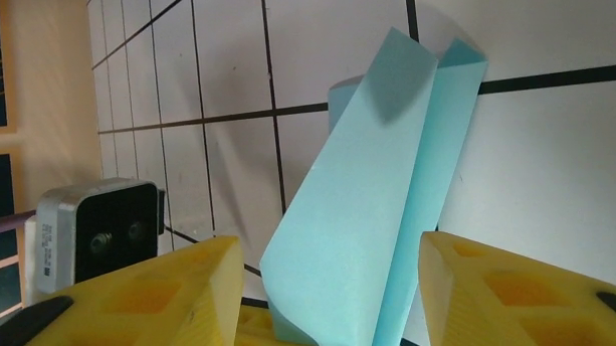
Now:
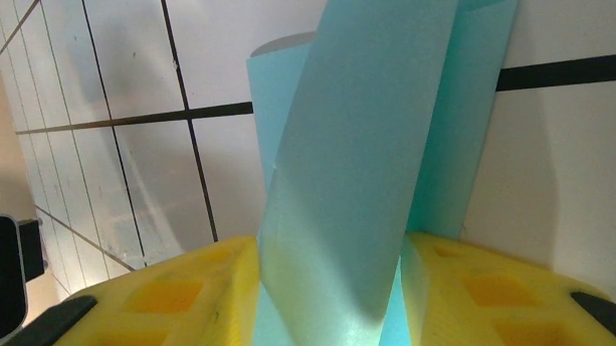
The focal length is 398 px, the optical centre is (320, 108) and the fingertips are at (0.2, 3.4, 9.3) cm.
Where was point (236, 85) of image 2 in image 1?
[317, 91]
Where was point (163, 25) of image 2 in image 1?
[263, 48]
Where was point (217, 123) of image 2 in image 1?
[298, 118]
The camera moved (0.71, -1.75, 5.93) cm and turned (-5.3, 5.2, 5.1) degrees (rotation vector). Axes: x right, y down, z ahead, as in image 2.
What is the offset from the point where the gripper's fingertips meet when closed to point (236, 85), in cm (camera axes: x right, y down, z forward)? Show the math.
In image 1: (317, 91)
Lens distortion: small
With the camera's turn undone = (317, 91) rotated by (5.3, -5.2, -5.1) degrees = (277, 56)
Shift in x = 277 - 236 = 41 px
Pixels from centre = 277 - 320 = -43 px
Depth = (focal length * move right - pixels from centre * move ahead) / shift = (398 * 0.71 - (-43) * 5.93) / 41 = (282.58 - (-254.99)) / 41 = 537.57 / 41 = 13.1 cm
Right of the camera = (x - centre x) * depth / focal length = (236 - 320) * 13.1 / 398 = -2.8 cm
Down from the camera = (y - centre y) * depth / focal length = (85 - 108) * 13.1 / 398 = -0.8 cm
From the fingertips = (right, down, depth) - fingertips = (-2.8, -0.8, 13.1) - (0.2, 3.4, 9.3) = (-3.0, -4.2, 3.8) cm
Would closing now pinch that exact spot? no
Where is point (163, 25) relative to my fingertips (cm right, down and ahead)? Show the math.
In image 1: (263, 48)
Lens distortion: small
With the camera's turn undone = (263, 48) rotated by (5.3, -5.2, -5.1) degrees = (217, 15)
Shift in x = 217 - 163 = 54 px
Pixels from centre = 217 - 320 = -103 px
Depth = (focal length * move right - pixels from centre * move ahead) / shift = (398 * 0.71 - (-103) * 5.93) / 54 = (282.58 - (-610.79)) / 54 = 893.37 / 54 = 16.5 cm
Right of the camera = (x - centre x) * depth / focal length = (163 - 320) * 16.5 / 398 = -6.5 cm
Down from the camera = (y - centre y) * depth / focal length = (25 - 108) * 16.5 / 398 = -3.4 cm
From the fingertips = (right, down, depth) - fingertips = (-6.5, -3.4, 16.5) - (0.2, 3.4, 9.3) = (-6.7, -6.8, 7.2) cm
Would closing now pinch that exact spot? no
